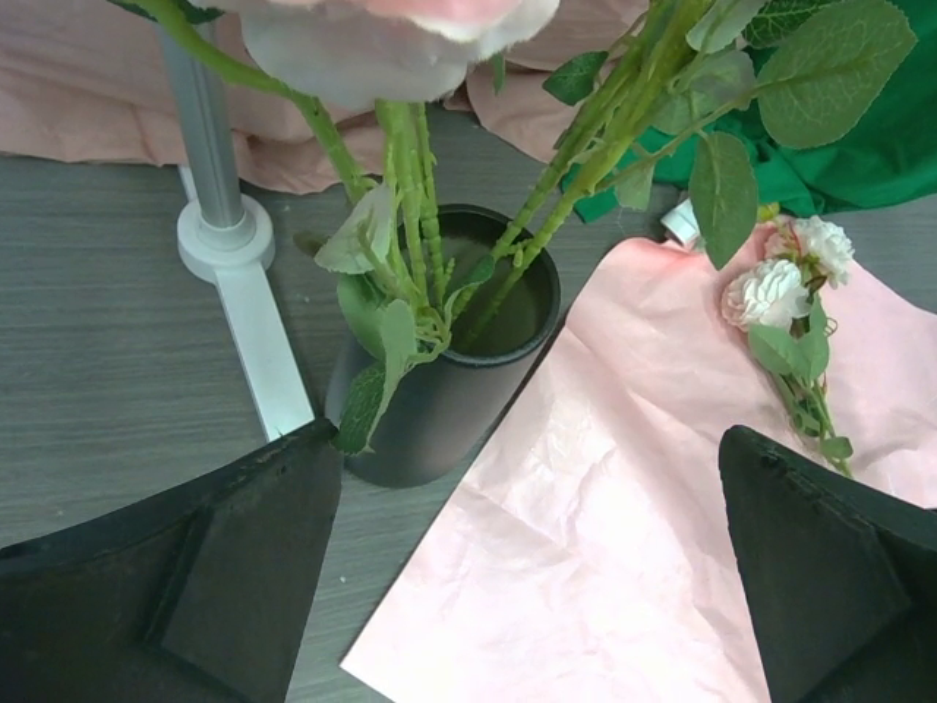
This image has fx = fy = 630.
(1) Which should a helper touch first if told to work through the objects from right to left in this photo, the black vase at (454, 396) or the flower at (764, 299)?
Solution: The flower.
(2) If the image were rotated 90 degrees counterclockwise, would the flower at (764, 299) be above or below the black vase?
Solution: Above.
(3) Moving the flower at (764, 299) and the black vase only sideways so that one eclipses the other as seen from the camera, which does the eclipsing, the black vase or the flower at (764, 299)?
Solution: The black vase.
(4) If the camera's view of one object were obstructed by the other after lining them up, which would be getting obstructed, the black vase or the flower at (764, 299)?
Solution: The flower.
